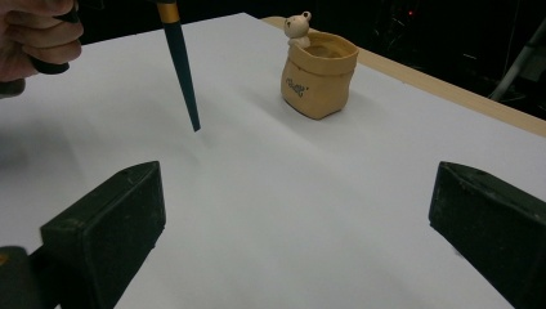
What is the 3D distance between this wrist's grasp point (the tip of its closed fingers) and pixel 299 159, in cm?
17.0

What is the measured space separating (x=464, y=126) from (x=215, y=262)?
31.6 centimetres

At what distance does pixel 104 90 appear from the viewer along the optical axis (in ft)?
1.20

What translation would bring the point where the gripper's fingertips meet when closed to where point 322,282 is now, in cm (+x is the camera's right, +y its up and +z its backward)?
(2.6, -8.0, -7.9)

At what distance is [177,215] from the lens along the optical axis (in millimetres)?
228

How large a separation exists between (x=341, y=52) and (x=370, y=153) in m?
0.12

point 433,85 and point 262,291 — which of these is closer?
point 262,291

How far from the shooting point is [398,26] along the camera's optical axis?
1.75 meters

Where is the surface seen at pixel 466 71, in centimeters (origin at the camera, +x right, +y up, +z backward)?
(112.5, 48.2, -159.8)

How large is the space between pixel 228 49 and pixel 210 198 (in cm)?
32.0

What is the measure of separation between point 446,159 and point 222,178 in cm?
22.8

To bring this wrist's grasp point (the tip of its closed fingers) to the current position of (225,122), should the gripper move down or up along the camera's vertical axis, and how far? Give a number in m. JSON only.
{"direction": "up", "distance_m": 0.045}

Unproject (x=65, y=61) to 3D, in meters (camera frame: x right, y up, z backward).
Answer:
(-0.168, 0.076, -0.225)

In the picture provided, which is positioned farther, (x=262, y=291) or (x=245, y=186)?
(x=245, y=186)

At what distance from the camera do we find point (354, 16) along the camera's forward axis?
1.45m

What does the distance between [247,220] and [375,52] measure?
1703 mm

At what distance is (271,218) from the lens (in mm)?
229

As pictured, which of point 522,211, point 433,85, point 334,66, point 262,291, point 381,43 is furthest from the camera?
point 381,43

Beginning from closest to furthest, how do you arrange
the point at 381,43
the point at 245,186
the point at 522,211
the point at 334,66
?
the point at 522,211
the point at 245,186
the point at 334,66
the point at 381,43

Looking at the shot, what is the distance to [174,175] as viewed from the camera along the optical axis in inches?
10.24

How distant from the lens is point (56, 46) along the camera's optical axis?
0.22m

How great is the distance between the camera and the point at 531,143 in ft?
1.01

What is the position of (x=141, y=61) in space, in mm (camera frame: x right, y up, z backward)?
(-204, 147, -434)

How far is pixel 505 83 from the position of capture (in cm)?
130.8

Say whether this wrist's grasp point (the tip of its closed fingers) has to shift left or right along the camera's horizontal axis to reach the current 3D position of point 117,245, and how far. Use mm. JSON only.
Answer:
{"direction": "left", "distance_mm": 45}

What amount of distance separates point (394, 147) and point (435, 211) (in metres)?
0.23
